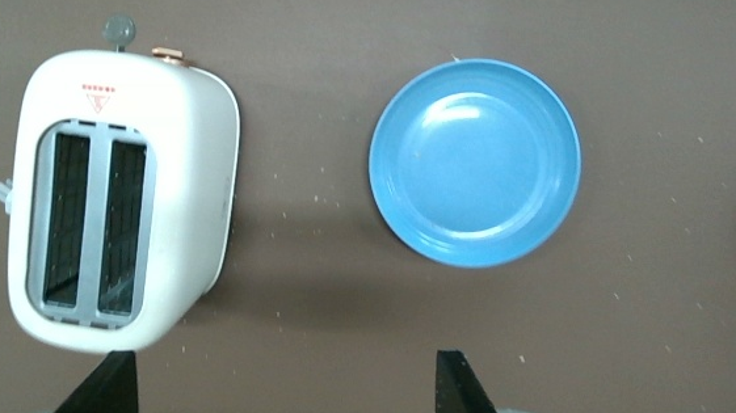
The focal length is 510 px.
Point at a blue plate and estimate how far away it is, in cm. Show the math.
Pixel: (474, 163)
Edges: (369, 163), (581, 163)
Span in pixels = 581 − 369 = 212 px
True span ≈ 19.9 cm
Depth = focal length × true span / span in pixels = 510 × 19.9 / 212 = 47.9 cm
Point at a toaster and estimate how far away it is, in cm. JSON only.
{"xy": [121, 196], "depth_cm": 38.4}
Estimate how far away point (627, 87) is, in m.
0.493
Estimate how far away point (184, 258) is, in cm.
37.7
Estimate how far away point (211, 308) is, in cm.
53.0
